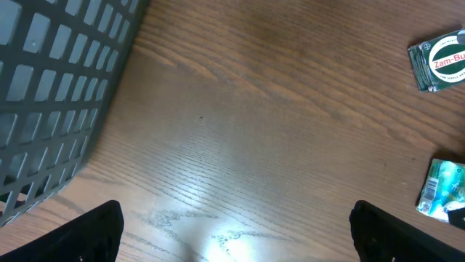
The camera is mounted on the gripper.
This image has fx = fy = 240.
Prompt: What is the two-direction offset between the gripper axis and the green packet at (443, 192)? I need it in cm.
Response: 27.1 centimetres to the right; 13.2 centimetres down.

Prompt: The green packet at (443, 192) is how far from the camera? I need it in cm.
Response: 30.3 centimetres.

